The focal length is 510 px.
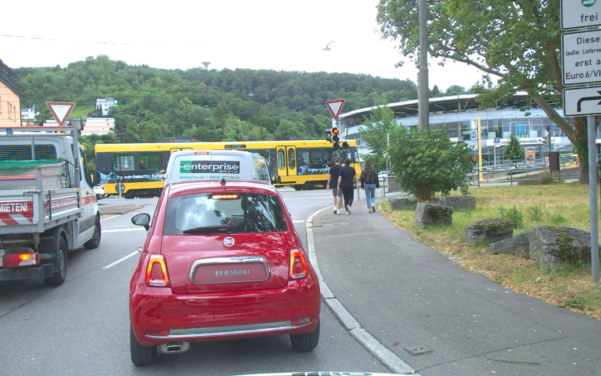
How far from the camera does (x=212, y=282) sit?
387 cm

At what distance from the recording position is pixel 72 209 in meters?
8.02

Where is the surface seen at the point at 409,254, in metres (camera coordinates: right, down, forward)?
(1.81, 1.15, 8.78)

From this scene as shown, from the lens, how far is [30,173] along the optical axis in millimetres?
7903

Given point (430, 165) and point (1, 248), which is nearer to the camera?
point (1, 248)

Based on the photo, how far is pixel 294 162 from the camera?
35.9 meters

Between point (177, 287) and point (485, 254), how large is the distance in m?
5.90

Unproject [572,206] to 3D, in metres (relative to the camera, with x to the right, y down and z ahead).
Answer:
(7.27, 0.57, 13.79)

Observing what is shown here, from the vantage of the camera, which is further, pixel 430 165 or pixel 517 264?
pixel 430 165

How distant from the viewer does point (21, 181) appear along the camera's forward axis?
789 centimetres

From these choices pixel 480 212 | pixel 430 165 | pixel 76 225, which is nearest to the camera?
pixel 76 225

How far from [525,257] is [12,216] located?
23.6 feet

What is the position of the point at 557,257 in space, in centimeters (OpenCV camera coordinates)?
(328, 90, 658)

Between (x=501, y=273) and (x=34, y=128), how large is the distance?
774 cm

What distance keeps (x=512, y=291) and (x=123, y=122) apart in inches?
1244

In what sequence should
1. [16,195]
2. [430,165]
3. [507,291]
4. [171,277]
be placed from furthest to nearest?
[430,165] → [16,195] → [507,291] → [171,277]

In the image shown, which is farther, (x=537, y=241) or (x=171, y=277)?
(x=537, y=241)

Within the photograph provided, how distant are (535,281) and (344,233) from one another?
5742 mm

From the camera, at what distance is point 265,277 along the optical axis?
412cm

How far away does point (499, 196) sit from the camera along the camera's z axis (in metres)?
19.6

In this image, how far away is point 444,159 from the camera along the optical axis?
1752cm

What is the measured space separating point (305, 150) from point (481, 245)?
100 feet

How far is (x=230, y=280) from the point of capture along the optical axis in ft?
13.1
